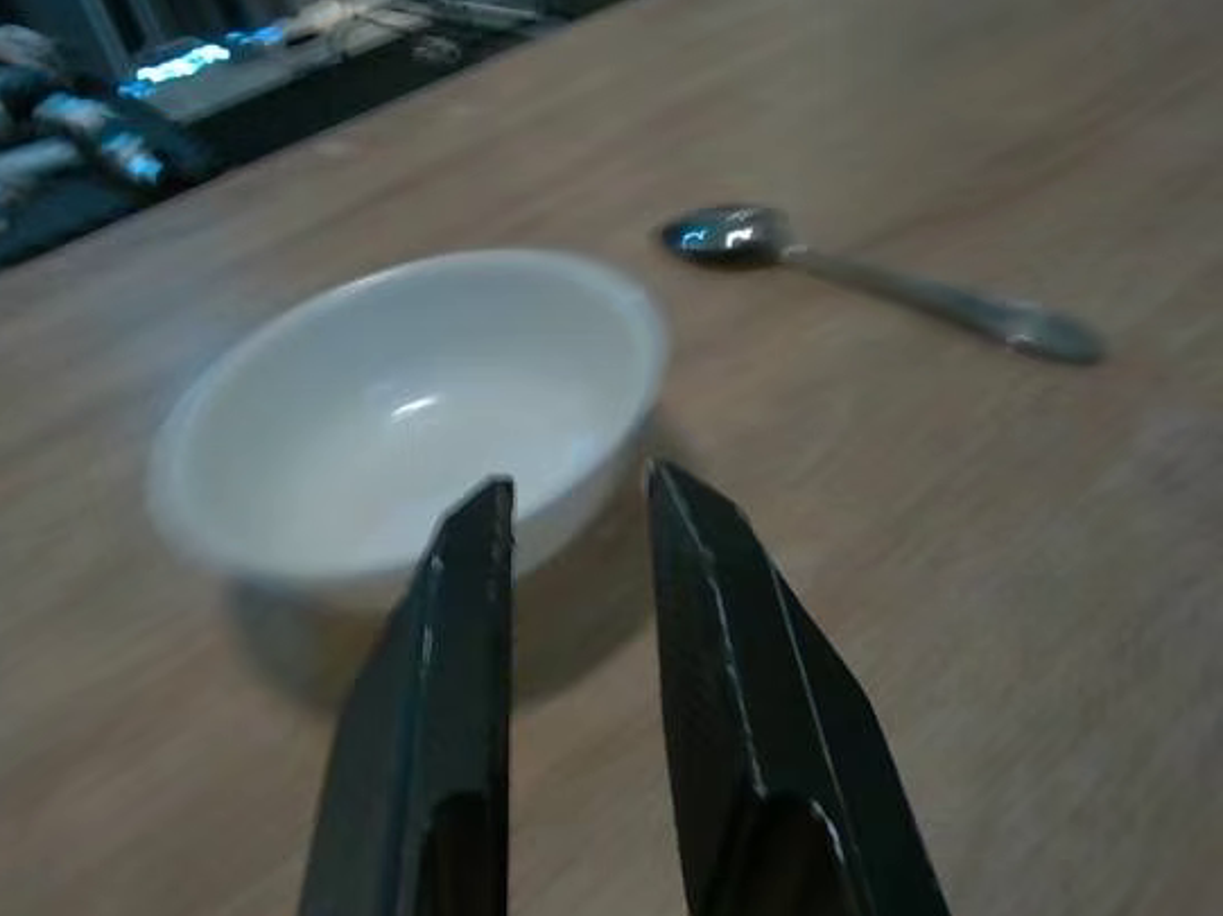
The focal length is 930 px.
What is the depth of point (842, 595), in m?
0.225
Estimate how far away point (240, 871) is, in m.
0.209
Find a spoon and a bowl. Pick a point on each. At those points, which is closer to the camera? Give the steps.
Spoon: at (733, 231), depth ~ 36.0 cm
Bowl: at (310, 462), depth ~ 29.9 cm
Comparison: 29.9 < 36.0
Closer to the camera: bowl
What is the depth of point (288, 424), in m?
0.305
